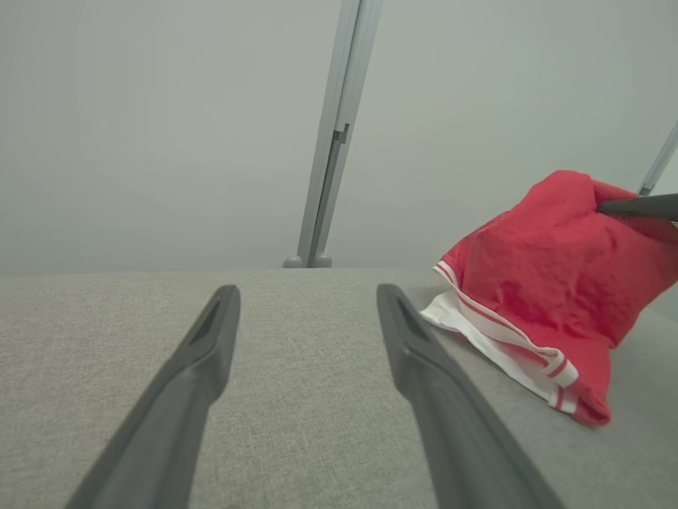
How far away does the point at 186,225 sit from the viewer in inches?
23.54

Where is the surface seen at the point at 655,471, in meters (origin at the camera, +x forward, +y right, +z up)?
(0.231, 0.206, -0.141)

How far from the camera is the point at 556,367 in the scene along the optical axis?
0.846ft

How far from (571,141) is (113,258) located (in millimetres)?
1023

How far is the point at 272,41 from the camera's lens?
523 millimetres

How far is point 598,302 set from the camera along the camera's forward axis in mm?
308

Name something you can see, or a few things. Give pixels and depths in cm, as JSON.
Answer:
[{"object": "grey upright post", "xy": [334, 134], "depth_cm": 65.0}]

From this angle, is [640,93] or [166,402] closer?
[166,402]

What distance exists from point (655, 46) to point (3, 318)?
4.117 ft

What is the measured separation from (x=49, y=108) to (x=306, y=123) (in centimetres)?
37.7

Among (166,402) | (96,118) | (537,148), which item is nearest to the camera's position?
(166,402)

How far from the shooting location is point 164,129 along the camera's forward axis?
0.515m

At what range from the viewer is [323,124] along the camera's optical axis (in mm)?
622

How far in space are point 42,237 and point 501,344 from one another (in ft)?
2.093

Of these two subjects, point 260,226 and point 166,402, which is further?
point 260,226

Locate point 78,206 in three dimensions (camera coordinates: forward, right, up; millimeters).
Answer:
(512, -403, 73)

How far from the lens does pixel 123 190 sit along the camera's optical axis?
1.736 feet

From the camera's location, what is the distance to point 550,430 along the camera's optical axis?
0.798 ft
